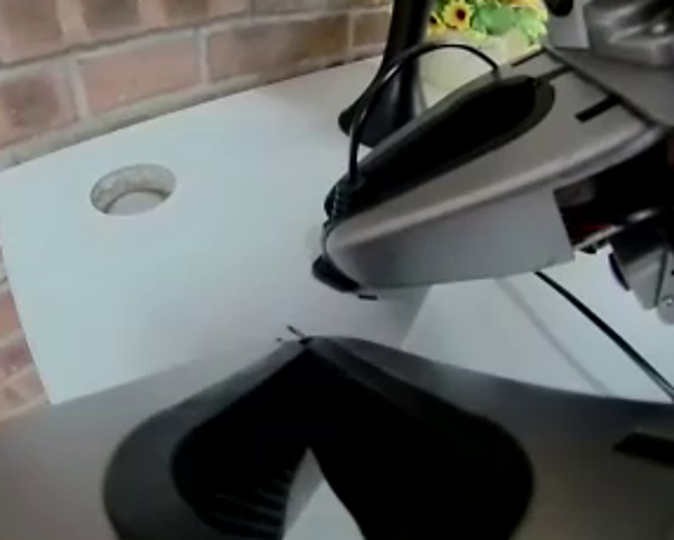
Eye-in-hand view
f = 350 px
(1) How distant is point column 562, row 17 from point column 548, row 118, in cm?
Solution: Close to 5.1 centimeters.
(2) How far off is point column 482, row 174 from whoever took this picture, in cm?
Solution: Around 8.6 centimeters.
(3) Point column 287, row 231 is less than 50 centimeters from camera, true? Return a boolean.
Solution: true
